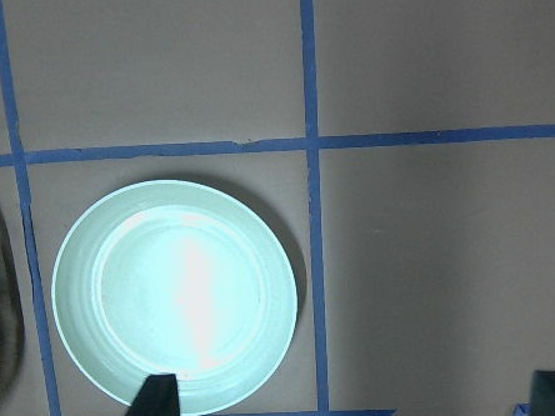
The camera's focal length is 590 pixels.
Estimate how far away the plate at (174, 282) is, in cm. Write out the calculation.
Actual size ≈ 19.7 cm
Opposite edges: (53, 272), (295, 319)
Size in pixels = sqrt((295 - 53)^2 + (319 - 272)^2) = 247 px
Depth = focal length * actual size / size in pixels = 590 * 19.7 / 247 = 47.1 cm
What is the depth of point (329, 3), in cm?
43.8
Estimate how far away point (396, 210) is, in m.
0.471
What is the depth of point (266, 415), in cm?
51.4
